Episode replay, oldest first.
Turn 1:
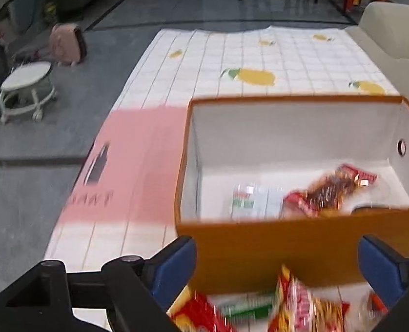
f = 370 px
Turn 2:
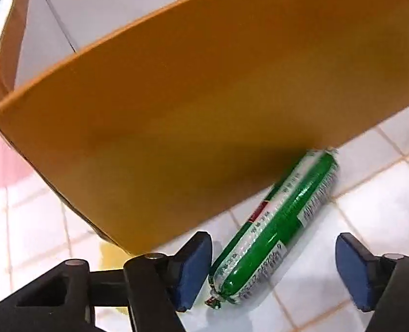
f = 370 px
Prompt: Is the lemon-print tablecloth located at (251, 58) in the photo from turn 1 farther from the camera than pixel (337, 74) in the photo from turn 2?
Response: Yep.

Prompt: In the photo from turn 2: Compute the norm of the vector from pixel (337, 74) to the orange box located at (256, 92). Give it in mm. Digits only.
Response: 40

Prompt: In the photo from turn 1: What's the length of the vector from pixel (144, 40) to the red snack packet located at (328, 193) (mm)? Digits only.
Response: 2097

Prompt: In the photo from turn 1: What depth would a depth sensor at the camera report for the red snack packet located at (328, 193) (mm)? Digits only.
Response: 447

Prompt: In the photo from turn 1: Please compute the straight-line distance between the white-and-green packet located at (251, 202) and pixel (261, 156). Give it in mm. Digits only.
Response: 82

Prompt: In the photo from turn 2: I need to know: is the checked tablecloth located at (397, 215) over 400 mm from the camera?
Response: Nope.

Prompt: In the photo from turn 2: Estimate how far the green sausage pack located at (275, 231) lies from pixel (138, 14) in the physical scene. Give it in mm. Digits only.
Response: 247

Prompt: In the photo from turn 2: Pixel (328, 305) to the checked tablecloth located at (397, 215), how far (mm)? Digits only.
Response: 57

